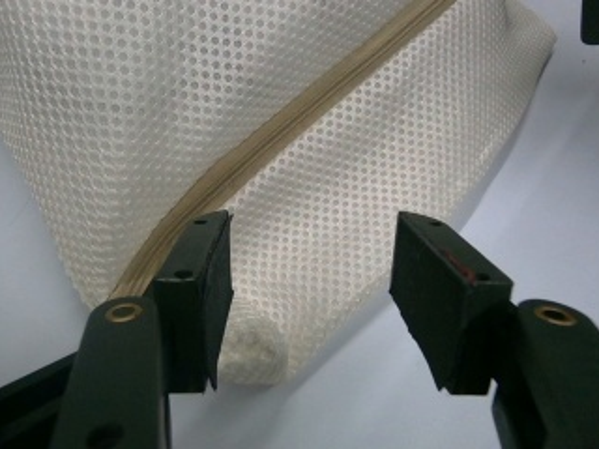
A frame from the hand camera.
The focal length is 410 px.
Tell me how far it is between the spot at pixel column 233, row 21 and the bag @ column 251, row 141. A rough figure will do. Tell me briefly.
Around 44 mm.
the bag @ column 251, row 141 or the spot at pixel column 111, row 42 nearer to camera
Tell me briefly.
The spot at pixel column 111, row 42, I think.
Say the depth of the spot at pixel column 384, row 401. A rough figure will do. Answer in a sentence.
It's about 154 mm away.
